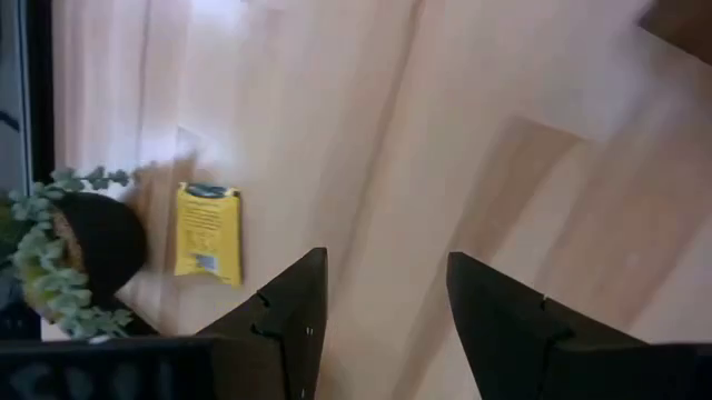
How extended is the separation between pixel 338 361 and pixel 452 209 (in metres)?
0.133

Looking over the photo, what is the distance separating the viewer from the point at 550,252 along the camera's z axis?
16.8cm

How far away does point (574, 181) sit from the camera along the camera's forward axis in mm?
158

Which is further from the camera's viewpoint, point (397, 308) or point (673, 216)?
point (397, 308)

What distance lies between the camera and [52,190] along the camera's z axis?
0.878 feet

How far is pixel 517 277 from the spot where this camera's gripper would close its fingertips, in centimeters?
9.7

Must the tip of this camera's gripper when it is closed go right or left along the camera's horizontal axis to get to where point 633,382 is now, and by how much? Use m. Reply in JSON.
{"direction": "right", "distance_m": 0.024}

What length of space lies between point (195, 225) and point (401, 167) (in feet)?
0.568

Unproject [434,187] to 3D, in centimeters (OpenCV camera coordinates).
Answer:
(3.9, -0.8, 18.8)

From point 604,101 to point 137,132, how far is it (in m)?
0.324

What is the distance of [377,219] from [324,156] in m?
0.050

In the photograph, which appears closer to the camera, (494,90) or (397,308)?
(494,90)

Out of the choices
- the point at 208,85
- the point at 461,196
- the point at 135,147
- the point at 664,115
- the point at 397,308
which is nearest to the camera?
the point at 664,115

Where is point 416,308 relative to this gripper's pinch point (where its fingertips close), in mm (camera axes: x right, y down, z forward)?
(23, 41, 97)

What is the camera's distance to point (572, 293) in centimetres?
16.7

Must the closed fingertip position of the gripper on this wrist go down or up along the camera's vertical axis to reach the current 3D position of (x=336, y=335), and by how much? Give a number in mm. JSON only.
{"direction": "down", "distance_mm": 69}

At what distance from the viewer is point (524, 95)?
160 mm

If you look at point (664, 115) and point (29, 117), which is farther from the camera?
point (29, 117)

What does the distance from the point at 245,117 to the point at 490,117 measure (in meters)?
0.156

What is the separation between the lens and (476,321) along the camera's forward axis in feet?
0.280

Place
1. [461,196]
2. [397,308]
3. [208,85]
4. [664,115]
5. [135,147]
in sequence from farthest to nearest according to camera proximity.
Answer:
1. [135,147]
2. [208,85]
3. [397,308]
4. [461,196]
5. [664,115]

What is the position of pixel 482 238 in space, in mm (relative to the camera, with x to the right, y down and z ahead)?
(62, 18, 182)

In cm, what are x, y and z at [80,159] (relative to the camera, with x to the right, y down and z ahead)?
(-27.2, -4.3, 34.9)

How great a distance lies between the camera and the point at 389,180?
19.9cm

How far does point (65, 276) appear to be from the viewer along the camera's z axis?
0.861ft

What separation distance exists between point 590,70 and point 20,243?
1.206 ft

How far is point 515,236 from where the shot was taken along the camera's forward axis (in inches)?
6.84
